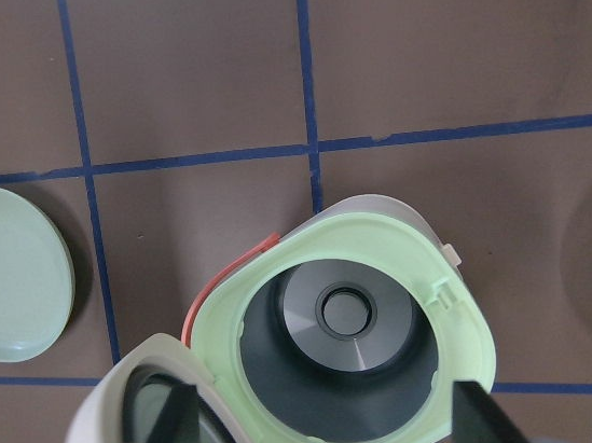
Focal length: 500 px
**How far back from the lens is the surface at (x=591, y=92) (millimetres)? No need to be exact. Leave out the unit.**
414

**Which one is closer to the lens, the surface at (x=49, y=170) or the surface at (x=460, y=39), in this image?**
surface at (x=460, y=39)

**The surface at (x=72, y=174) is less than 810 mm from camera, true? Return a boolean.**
true

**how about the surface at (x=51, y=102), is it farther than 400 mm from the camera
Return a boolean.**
true

